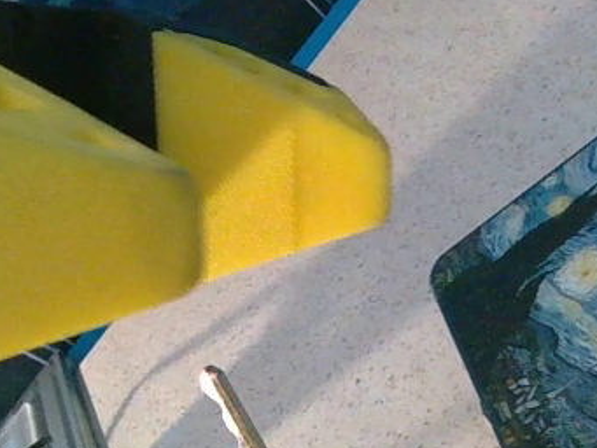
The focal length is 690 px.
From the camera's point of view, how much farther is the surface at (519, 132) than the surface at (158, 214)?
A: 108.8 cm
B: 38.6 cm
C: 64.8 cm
B
